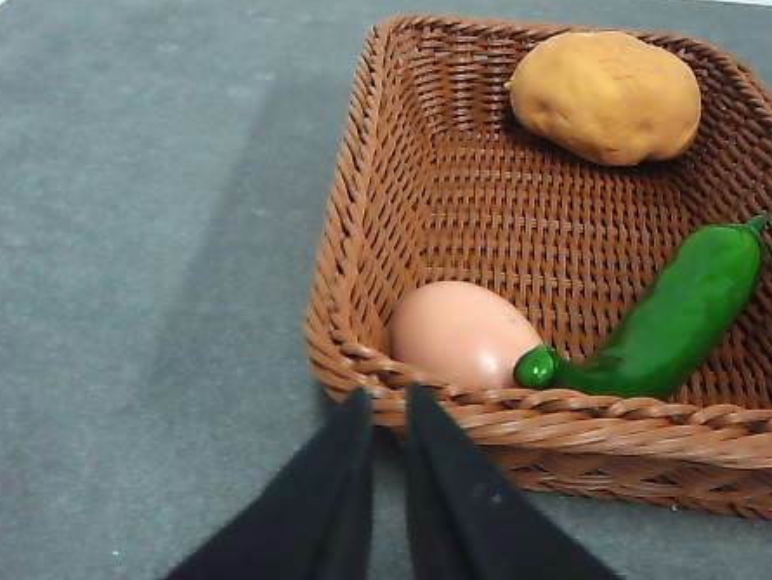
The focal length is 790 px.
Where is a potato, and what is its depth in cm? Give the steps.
Position in the image: (606, 96)
Opposite edges: (521, 60), (695, 135)
Apparent size = sqrt((695 - 521)^2 + (135 - 60)^2) = 189 px
True size: about 9.2 cm
Depth = focal length * true size / apparent size = 790 * 9.2 / 189 = 38.5 cm
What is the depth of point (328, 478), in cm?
9.2
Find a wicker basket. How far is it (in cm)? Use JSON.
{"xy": [413, 141], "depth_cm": 39.0}
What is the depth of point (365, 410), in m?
0.113
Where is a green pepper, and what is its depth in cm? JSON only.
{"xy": [668, 315], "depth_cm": 27.3}
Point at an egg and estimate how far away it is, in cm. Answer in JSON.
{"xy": [462, 334], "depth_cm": 24.4}
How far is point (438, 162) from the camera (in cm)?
40.5
